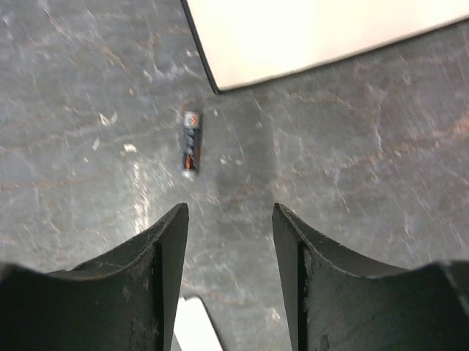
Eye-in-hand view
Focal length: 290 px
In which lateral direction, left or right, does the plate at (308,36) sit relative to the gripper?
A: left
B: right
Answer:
B
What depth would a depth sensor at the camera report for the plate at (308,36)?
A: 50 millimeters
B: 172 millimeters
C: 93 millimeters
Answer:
B
